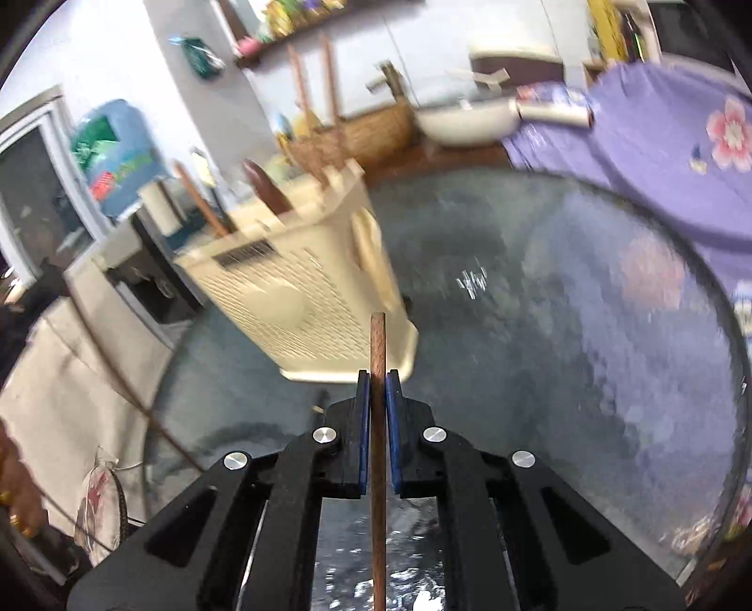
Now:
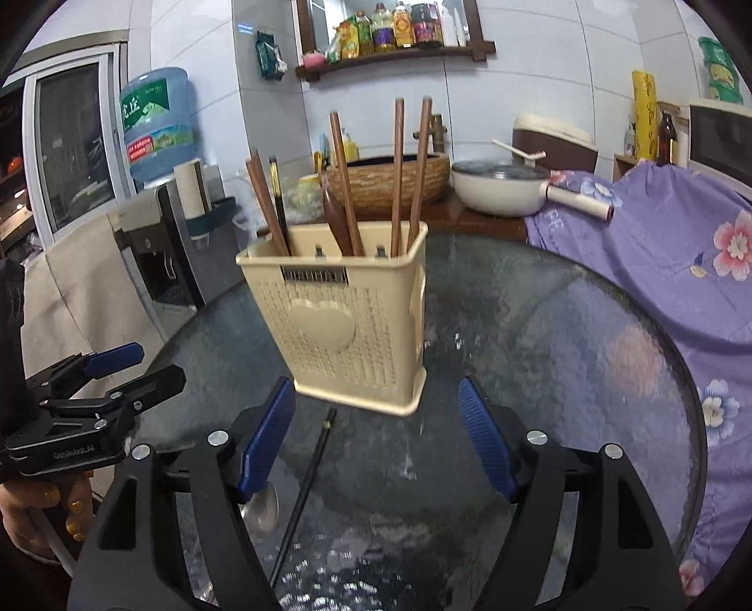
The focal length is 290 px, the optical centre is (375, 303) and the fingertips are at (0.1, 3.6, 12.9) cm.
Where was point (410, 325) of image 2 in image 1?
[363, 281]
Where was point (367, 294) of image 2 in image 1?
[299, 259]
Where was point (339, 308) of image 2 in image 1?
[281, 282]
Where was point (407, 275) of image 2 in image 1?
[338, 228]
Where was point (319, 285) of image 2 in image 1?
[249, 264]
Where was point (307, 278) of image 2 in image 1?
[236, 261]
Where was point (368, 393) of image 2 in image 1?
[352, 365]
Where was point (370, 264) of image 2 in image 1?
[290, 227]
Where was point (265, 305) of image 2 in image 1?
[218, 300]
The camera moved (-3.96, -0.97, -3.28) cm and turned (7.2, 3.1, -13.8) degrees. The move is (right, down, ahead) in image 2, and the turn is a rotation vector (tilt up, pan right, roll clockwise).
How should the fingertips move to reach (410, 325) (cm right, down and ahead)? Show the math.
Same point in image 1: (363, 281)
Lens distortion: small
With the camera's turn undone = (363, 281) rotated by (-7.2, -3.1, 13.8) degrees = (349, 313)
Parallax in x = 349 - 410 = -61 px
Pixels from centre = 349 - 375 = -26 px
Depth = (focal length * move right - pixels from centre * move ahead) / parallax = (290 * (-3.96) - (-26) * (-3.28)) / (-61) = (-1148.4 - 85.28) / (-61) = -1233.68 / (-61) = 20.2 cm
Right of the camera = (x - centre x) * depth / focal length = (410 - 375) * 20.2 / 290 = 2.4 cm
Down from the camera = (y - centre y) * depth / focal length = (325 - 303) * 20.2 / 290 = 1.5 cm
Offset = (right, down, depth) - fingertips = (2.4, 1.5, 20.2) - (0.1, 3.6, 12.9) = (2.3, -2.1, 7.3) cm
Would the fingertips close on that exact spot? no
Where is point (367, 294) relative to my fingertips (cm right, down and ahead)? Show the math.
Same point in image 1: (299, 259)
Lens distortion: small
With the camera's turn undone = (299, 259) rotated by (-7.2, -3.1, 13.8) degrees = (292, 276)
Parallax in x = 292 - 367 = -75 px
Pixels from centre = 292 - 375 = -83 px
Depth = (focal length * move right - pixels from centre * move ahead) / parallax = (290 * (-3.96) - (-83) * (-3.28)) / (-75) = (-1148.4 - 272.24) / (-75) = -1420.64 / (-75) = 18.9 cm
Right of the camera = (x - centre x) * depth / focal length = (367 - 375) * 18.9 / 290 = -0.5 cm
Down from the camera = (y - centre y) * depth / focal length = (294 - 303) * 18.9 / 290 = -0.6 cm
Offset = (right, down, depth) - fingertips = (-0.5, -0.6, 18.9) - (0.1, 3.6, 12.9) = (-0.6, -4.2, 6.0) cm
Would the fingertips close on that exact spot? no
